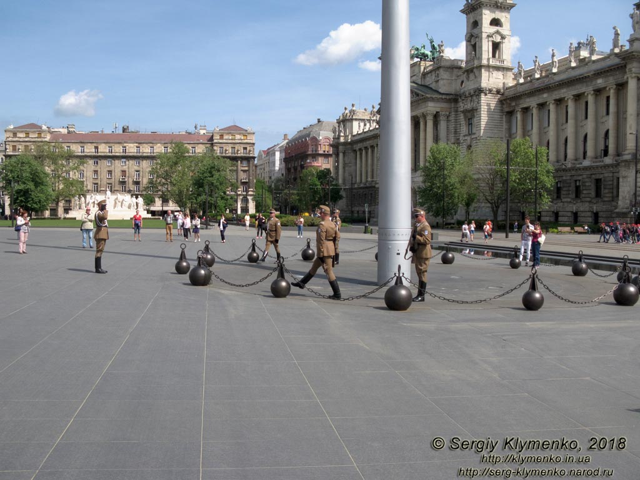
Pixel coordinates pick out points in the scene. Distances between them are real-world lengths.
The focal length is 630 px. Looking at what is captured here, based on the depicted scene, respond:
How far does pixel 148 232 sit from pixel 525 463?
164 ft

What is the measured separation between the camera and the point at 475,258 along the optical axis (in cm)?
2748

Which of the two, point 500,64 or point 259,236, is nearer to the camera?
point 259,236

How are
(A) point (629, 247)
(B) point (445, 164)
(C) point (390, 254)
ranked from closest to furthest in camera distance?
(C) point (390, 254) → (A) point (629, 247) → (B) point (445, 164)

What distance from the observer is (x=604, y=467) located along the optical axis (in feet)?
15.4

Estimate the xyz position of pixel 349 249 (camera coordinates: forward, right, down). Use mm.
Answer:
(33594, 1543, 481)

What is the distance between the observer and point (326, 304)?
505 inches

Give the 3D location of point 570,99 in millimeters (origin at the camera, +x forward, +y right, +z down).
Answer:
(67188, 26584, -14901)

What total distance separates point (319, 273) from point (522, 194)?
4827cm

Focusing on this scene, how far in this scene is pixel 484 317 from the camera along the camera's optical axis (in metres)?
11.4

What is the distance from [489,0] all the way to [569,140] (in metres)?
21.0

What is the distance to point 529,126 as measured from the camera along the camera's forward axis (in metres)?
75.9

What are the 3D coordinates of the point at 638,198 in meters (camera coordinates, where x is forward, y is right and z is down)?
(54.50, 27.43, -3.58)

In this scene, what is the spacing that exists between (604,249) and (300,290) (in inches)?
981

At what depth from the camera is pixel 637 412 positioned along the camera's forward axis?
5.95 metres

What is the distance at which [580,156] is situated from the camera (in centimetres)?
6675

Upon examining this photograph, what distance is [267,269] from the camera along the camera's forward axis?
20.0 meters

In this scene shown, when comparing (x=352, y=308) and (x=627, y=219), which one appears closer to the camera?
(x=352, y=308)

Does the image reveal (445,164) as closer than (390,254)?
No

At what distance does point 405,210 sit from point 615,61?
54.1m

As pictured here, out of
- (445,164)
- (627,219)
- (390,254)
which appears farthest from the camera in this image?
(445,164)

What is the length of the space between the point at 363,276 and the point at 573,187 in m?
54.6

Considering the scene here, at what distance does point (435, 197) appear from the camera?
67.7 metres
